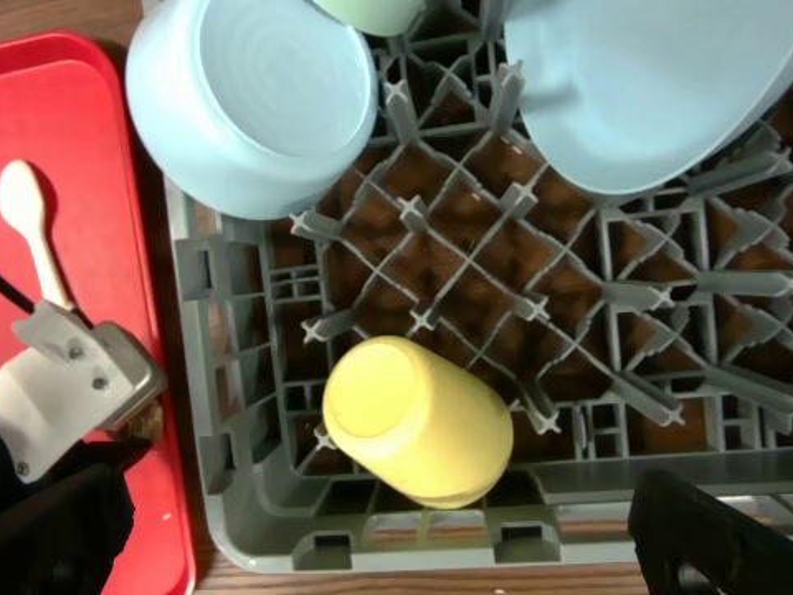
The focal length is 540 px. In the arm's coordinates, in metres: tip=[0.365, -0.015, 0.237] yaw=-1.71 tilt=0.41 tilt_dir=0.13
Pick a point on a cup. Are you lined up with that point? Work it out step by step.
Cup: pixel (417, 418)
Spot straight below the gripper: (414, 365)
Offset right in the image: about 0.002 m
Offset up in the image: about -0.021 m
Image right, in the arm's axes = (cos(yaw), sin(yaw)) = (cos(-1.71), sin(-1.71)) = (-0.139, -0.990)
Image up, in the arm's axes = (-sin(yaw), cos(yaw)) = (0.990, -0.139)
Move = offset right * image right + offset up * image up = 0.002 * (-0.139, -0.990) + (-0.021) * (0.990, -0.139) = (-0.021, 0.001) m
Goal = tip + move = (0.365, -0.015) + (-0.021, 0.001) = (0.344, -0.014) m
Length of the move = sqrt((-0.021)^2 + 0.001^2) = 0.021 m
Lined up (within 0.02 m)? 0.021 >= 0.02, so no
